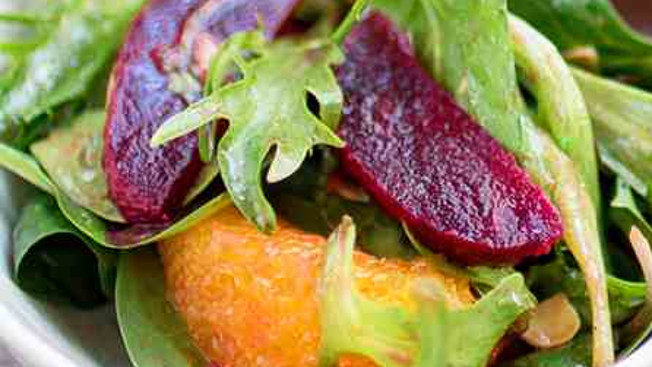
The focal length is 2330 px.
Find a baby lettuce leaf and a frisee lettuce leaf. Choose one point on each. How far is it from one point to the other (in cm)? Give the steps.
Baby lettuce leaf: at (566, 168), depth ~ 40.0 cm
Frisee lettuce leaf: at (275, 107), depth ~ 38.6 cm
Difference in the image plane ~ 5.0 cm
Depth difference = 40.0 - 38.6 = 1.4 cm
Total distance = sqrt(difference in the image plane**2 + depth difference**2) = sqrt(5.0**2 + 1.4**2) = 5.2 cm
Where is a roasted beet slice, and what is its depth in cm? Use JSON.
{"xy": [180, 75], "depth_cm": 40.1}
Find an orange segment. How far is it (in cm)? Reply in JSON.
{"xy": [281, 310], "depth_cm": 37.4}
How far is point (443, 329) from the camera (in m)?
0.359
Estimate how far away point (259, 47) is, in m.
0.402
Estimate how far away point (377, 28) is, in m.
0.409
